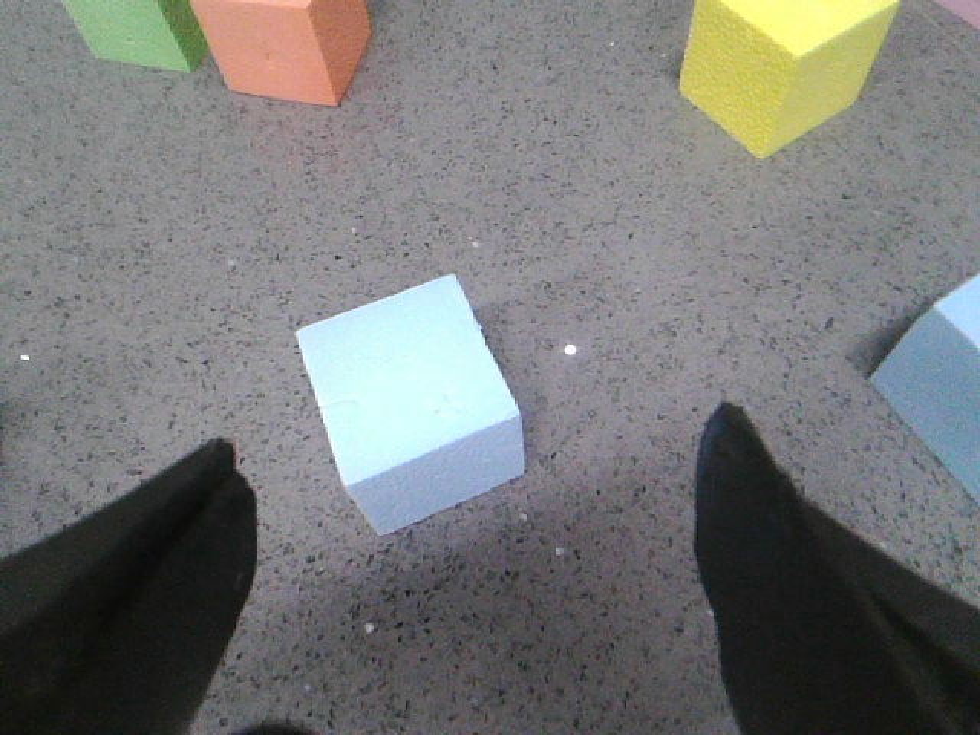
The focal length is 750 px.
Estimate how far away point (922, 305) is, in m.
0.31
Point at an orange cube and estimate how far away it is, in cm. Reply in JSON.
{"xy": [284, 49], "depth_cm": 36.5}
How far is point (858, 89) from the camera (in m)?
0.36
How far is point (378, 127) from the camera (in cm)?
38.4
